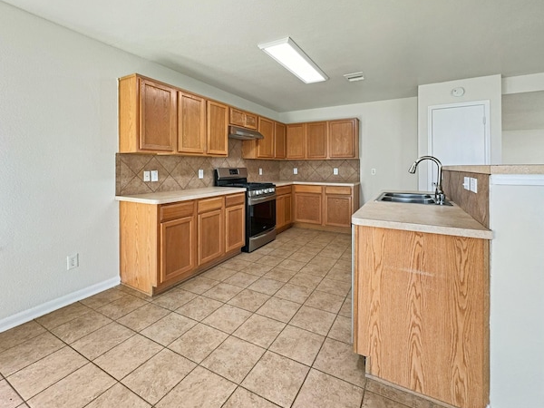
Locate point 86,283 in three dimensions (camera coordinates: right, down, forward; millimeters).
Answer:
(-1728, 742, 2523)

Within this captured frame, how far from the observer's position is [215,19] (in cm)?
223

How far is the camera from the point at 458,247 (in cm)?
125

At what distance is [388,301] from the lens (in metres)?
1.41

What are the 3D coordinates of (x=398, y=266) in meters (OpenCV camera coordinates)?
(0.66, 0.32, 1.38)

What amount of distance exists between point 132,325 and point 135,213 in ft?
3.46

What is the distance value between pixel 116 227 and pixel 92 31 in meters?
1.78

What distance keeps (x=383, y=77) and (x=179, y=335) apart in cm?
379

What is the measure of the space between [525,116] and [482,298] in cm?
719

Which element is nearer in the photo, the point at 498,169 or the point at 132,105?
the point at 498,169

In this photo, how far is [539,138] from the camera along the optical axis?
8601 mm

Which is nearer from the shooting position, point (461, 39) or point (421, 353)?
point (421, 353)

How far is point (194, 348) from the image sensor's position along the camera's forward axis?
1763mm

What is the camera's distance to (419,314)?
1.34 m

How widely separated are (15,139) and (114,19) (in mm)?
1207

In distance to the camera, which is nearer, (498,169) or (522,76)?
(498,169)

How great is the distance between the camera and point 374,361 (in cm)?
146

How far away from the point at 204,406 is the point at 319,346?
2.59ft

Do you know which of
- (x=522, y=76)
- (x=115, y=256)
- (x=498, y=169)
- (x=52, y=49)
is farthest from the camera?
(x=522, y=76)

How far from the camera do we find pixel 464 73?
3.47 metres

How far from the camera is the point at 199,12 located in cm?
213

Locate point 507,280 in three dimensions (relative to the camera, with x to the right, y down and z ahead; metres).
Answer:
(1.01, 0.33, 1.13)

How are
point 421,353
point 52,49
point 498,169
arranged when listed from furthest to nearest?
point 52,49, point 421,353, point 498,169
